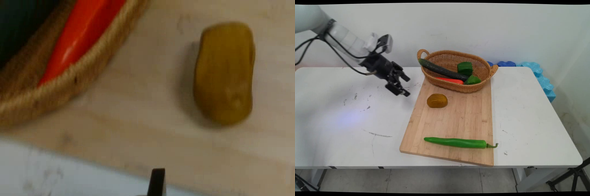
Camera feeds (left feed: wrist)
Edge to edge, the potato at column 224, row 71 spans 49mm.
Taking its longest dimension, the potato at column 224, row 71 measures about 91mm.
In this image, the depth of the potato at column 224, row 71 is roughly 288mm.
